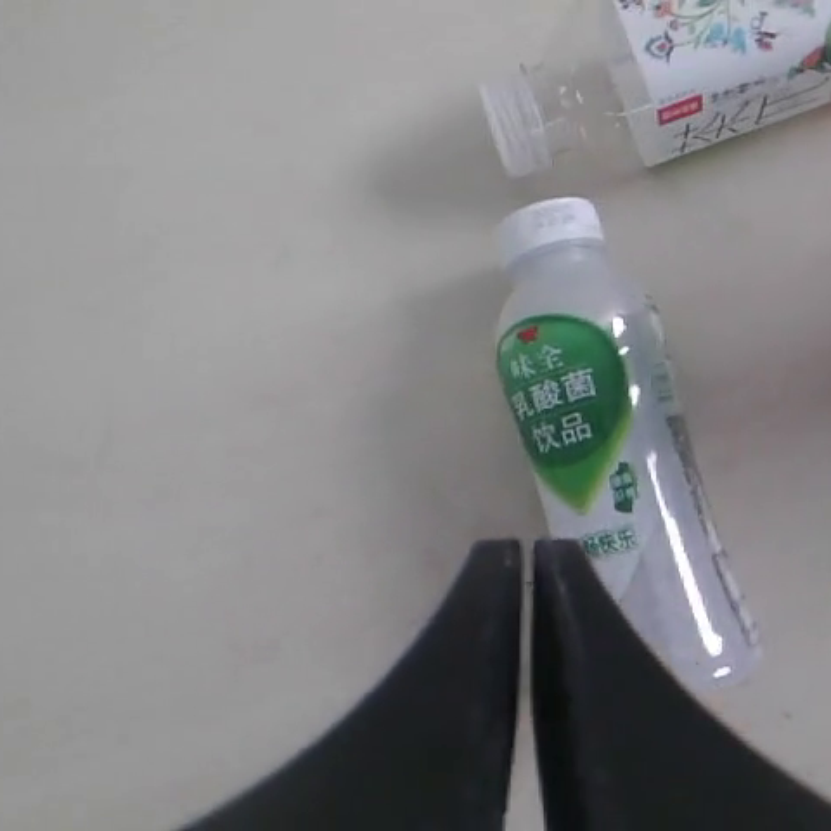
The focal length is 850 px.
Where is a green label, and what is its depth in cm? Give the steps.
Position in the image: (561, 371)
Edges: (542, 317), (603, 483)
Apparent size = sqrt((603 - 542)**2 + (483 - 317)**2) = 177 px
Actual size ~ 5.9 cm
Depth = focal length * actual size / apparent size = 850 * 5.9 / 177 = 28.3 cm
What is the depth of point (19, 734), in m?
0.34
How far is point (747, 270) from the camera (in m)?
0.35
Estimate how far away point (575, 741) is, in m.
0.07
